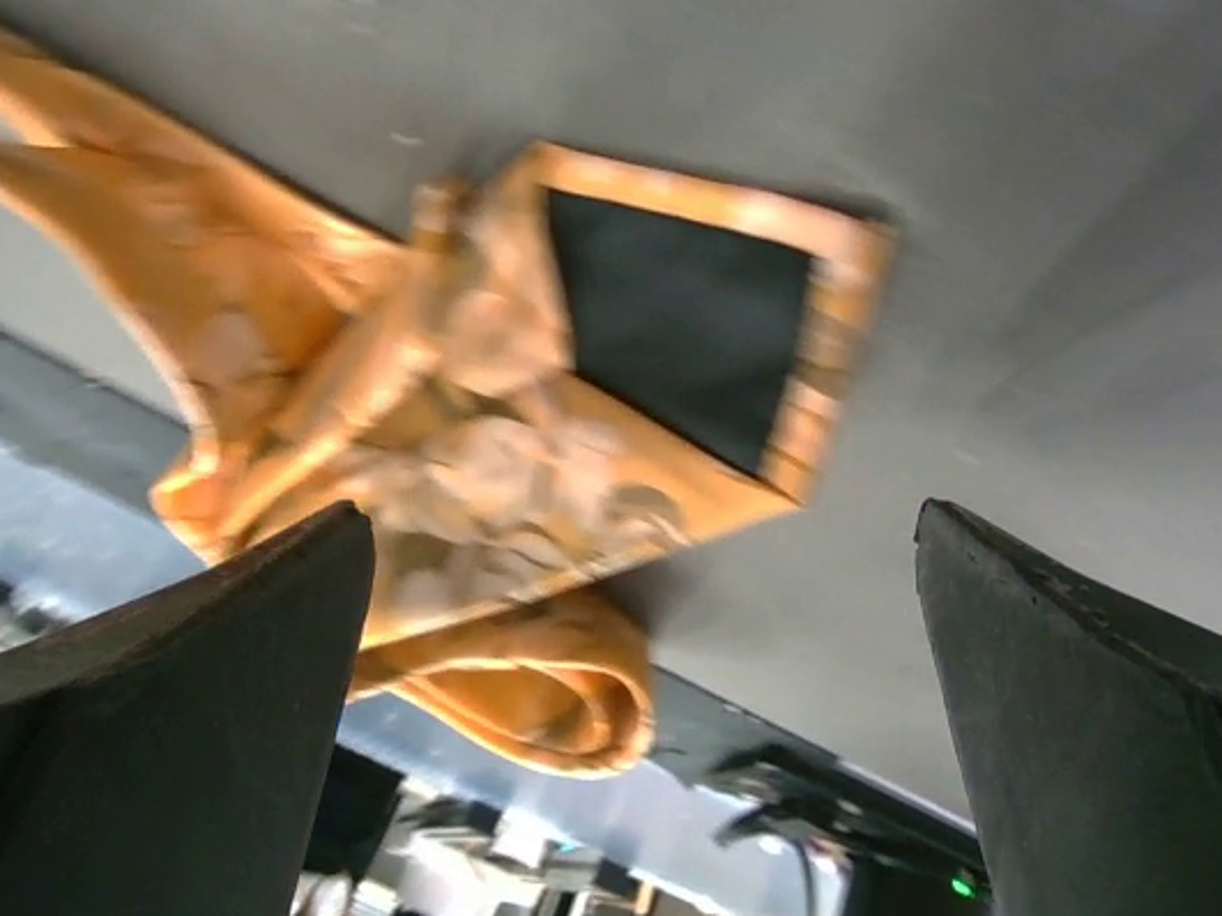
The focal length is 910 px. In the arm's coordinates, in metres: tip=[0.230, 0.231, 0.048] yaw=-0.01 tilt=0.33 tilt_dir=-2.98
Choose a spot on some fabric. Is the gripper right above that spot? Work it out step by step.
Fabric: pixel (578, 385)
Going straight down, the gripper lands at: (700, 378)
Offset right in the picture ≈ -0.022 m
Offset up in the picture ≈ -0.005 m
Picture right, in the arm's axes = (cos(yaw), sin(yaw)) = (cos(-0.01), sin(-0.01)) = (1.000, -0.010)
Picture up, in the arm's axes = (-sin(yaw), cos(yaw)) = (0.010, 1.000)
Move = offset right × picture right + offset up × picture up = -0.022 × (1.000, -0.010) + (-0.005) × (0.010, 1.000) = (-0.022, -0.005) m
Target = tip + move = (0.230, 0.231) + (-0.022, -0.005) = (0.208, 0.226) m
Distance to move = √((-0.022)² + (-0.005)²) = 0.023 m
Lined up (within 0.02 m)? 0.023 ≥ 0.02, so no
